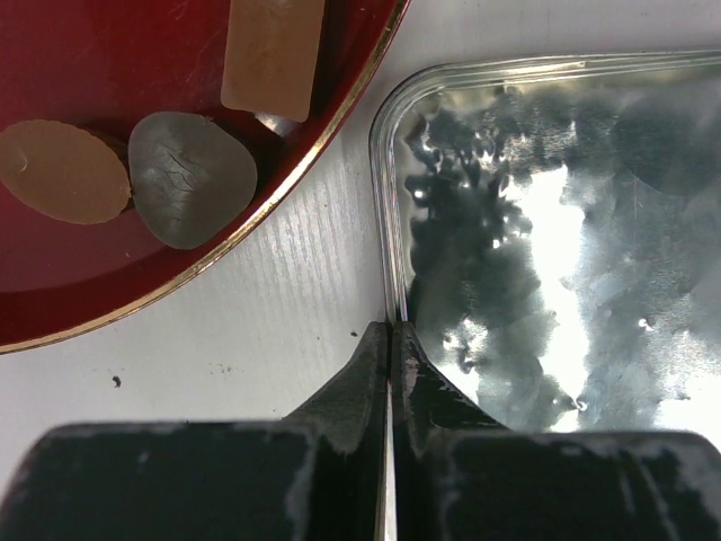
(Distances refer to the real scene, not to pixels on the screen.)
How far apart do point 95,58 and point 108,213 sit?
1.69 inches

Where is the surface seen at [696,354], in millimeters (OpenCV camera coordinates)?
(105, 26, 143)

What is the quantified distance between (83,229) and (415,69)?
0.106 m

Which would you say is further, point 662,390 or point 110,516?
point 662,390

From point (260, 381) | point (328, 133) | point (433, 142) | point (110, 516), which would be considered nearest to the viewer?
point (110, 516)

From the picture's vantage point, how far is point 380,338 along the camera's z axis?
126mm

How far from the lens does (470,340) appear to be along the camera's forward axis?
0.150m

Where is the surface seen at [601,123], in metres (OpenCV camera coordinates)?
(0.065, -0.040, 0.127)

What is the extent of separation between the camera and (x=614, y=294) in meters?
0.140

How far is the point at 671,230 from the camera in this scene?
133mm

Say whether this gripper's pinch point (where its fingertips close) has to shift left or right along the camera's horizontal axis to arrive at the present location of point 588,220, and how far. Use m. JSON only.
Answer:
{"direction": "right", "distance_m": 0.056}

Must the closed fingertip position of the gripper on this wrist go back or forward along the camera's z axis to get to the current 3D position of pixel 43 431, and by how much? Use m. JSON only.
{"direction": "forward", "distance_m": 0.028}

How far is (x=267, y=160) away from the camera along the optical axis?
12.4 centimetres

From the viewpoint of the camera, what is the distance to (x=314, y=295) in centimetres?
15.2

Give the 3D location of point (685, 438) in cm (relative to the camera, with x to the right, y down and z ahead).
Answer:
(2.3, 1.2, 3.2)

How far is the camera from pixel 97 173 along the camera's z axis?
4.92 inches

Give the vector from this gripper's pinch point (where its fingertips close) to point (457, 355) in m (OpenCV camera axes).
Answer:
(0.021, 0.008, 0.003)

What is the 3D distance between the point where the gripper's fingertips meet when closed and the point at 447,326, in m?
0.018

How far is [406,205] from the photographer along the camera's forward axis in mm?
140

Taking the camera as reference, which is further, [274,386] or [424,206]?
[274,386]

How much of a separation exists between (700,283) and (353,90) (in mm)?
115

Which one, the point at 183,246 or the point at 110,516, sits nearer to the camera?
the point at 110,516

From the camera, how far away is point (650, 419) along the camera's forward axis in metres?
0.151

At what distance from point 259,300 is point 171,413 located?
0.053 metres

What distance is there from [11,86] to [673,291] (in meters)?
0.196

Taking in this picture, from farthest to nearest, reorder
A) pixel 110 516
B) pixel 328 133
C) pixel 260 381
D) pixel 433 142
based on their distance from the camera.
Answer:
pixel 260 381 > pixel 433 142 > pixel 328 133 > pixel 110 516
